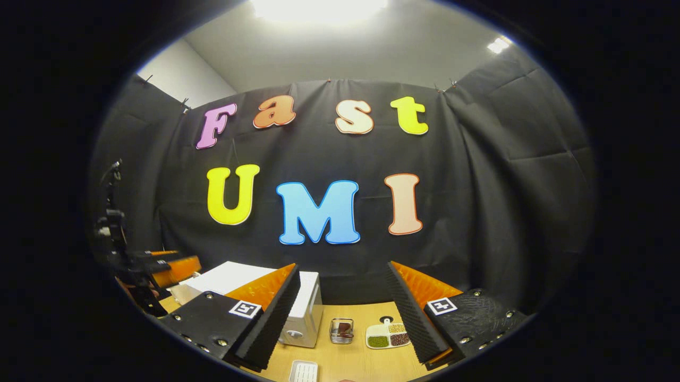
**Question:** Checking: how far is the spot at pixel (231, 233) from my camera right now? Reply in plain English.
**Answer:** It's roughly 66.4cm from the lens.

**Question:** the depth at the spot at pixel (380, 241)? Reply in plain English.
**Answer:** It's 68.7cm away.

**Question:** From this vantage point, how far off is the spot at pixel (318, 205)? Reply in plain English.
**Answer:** Estimated at 70.1cm.

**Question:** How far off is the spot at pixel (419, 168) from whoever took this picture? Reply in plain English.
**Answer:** 72.7cm from the camera.

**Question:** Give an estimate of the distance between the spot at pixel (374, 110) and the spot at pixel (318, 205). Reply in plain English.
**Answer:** My estimate is 59.7cm.

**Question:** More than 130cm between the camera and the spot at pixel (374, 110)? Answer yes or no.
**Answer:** no

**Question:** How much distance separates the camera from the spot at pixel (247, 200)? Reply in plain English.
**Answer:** 68.1cm, roughly.

